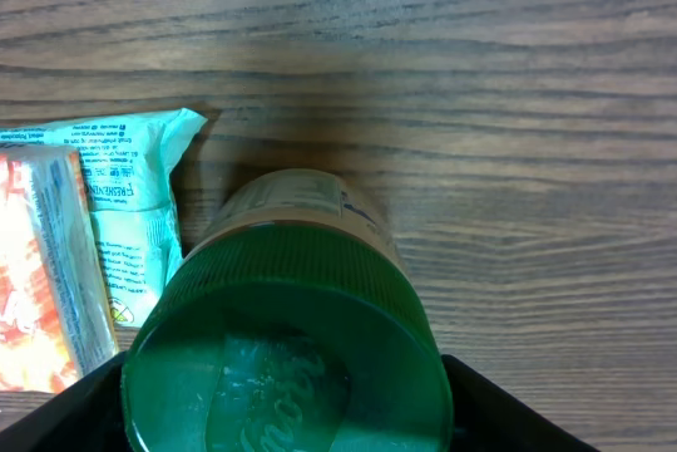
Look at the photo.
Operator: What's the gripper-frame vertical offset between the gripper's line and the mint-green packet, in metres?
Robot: Up by 0.04 m.
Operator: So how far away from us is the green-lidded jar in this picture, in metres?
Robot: Around 0.07 m.
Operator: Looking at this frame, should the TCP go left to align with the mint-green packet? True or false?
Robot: True.
